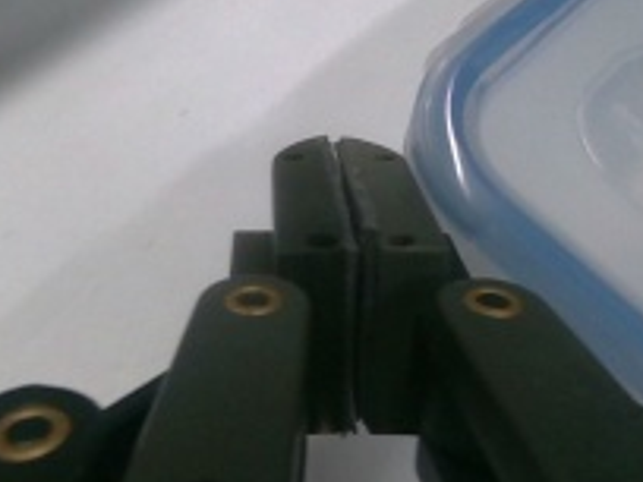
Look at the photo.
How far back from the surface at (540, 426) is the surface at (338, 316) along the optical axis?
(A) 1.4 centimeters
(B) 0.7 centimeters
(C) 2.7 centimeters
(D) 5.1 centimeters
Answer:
(C) 2.7 centimeters
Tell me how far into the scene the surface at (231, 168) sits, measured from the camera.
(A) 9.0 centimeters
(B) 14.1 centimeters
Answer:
(B) 14.1 centimeters
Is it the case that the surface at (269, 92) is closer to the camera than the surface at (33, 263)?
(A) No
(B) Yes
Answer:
(A) No
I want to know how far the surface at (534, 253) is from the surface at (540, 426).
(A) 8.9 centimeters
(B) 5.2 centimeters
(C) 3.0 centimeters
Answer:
(B) 5.2 centimeters
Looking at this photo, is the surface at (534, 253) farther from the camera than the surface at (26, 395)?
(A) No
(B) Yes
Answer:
(B) Yes
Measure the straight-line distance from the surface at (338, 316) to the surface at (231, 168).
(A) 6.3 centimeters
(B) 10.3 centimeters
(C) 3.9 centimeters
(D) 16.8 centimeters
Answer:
(A) 6.3 centimeters
